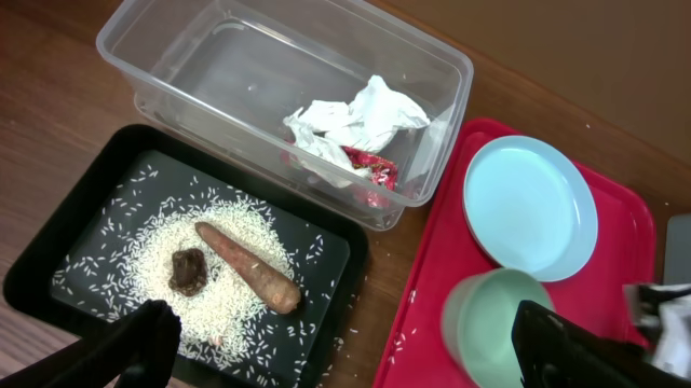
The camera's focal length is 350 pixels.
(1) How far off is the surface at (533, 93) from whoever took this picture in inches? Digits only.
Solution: 20.1
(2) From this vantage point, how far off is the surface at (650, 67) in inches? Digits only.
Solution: 17.0
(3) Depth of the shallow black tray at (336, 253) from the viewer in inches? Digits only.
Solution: 14.8
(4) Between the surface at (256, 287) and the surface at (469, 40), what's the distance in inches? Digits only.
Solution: 17.3
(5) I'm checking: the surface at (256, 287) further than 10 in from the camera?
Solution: yes
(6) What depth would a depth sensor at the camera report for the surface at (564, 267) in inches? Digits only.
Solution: 16.5
